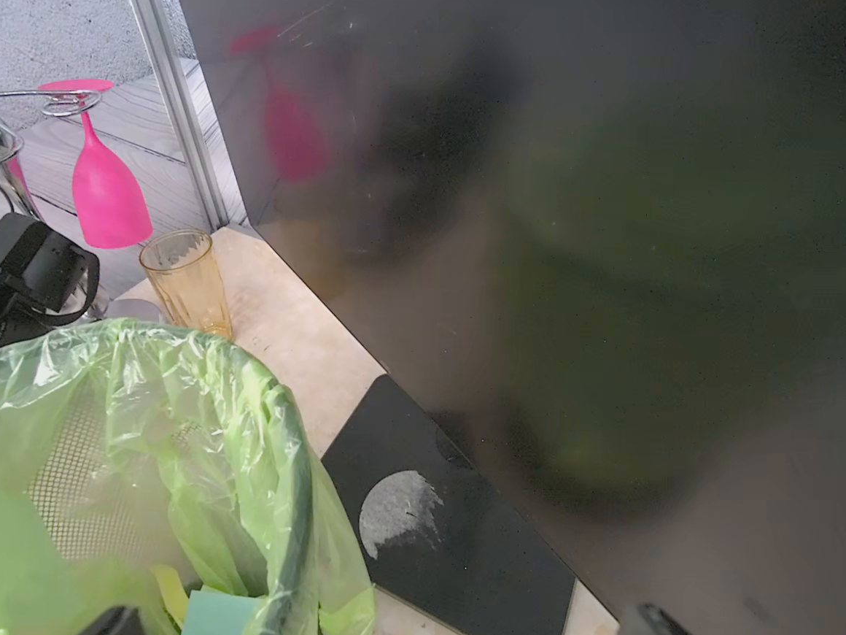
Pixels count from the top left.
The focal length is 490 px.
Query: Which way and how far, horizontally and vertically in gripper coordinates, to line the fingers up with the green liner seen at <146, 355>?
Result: Left: 12.8 centimeters and down: 4.1 centimeters
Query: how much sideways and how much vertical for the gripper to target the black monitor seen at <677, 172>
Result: Right: 6.8 centimeters and up: 6.6 centimeters
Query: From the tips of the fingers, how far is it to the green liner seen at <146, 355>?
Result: 21.0 centimeters
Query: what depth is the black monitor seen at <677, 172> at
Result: 11.5 centimeters
